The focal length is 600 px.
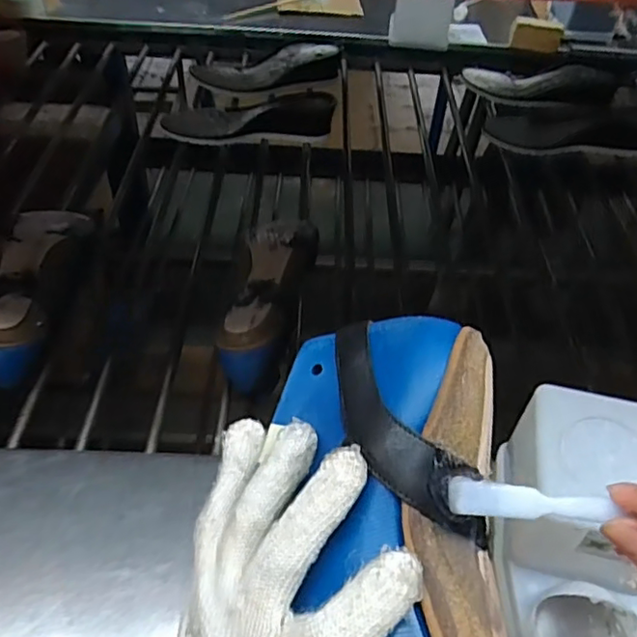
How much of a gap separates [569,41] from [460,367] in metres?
1.198

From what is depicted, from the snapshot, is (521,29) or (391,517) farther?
(521,29)

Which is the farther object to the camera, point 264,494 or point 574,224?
point 574,224

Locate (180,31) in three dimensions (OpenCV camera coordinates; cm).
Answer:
(-28.1, -58.7, 122.6)

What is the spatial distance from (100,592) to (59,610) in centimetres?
2.8

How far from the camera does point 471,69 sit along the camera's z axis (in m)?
1.148

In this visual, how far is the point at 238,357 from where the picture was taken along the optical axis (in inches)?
22.80

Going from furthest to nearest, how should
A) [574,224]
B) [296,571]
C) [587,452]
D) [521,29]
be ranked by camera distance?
[521,29], [574,224], [587,452], [296,571]

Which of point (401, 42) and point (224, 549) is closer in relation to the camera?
point (224, 549)

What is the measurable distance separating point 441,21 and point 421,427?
1.097m

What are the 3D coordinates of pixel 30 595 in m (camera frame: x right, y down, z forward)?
(-0.204, 0.196, 0.425)

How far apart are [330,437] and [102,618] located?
0.858 ft

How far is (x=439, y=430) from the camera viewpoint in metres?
0.253

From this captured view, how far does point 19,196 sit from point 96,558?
558 mm

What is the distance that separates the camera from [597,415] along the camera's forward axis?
0.424 metres

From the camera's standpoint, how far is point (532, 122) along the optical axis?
1057mm

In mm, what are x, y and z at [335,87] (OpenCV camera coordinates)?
(31, -426, 1106)

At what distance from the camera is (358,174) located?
1.370 m

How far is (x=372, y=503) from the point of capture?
251 mm

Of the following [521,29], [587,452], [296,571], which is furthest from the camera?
[521,29]

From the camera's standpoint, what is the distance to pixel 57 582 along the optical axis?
0.433 m

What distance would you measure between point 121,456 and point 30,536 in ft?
0.296

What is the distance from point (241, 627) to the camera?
0.779ft
